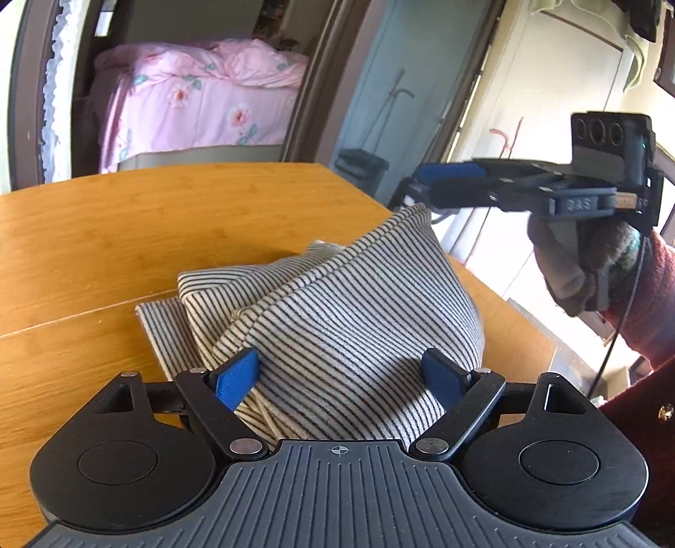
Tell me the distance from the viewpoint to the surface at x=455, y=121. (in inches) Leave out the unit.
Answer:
51.0
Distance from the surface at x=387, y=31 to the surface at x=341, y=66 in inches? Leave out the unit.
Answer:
37.4
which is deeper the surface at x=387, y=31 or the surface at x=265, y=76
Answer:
surface at x=387, y=31
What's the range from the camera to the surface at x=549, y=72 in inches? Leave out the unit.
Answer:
36.7
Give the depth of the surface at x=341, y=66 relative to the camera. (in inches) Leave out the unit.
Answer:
29.2
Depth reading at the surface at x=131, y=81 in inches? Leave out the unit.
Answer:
31.1
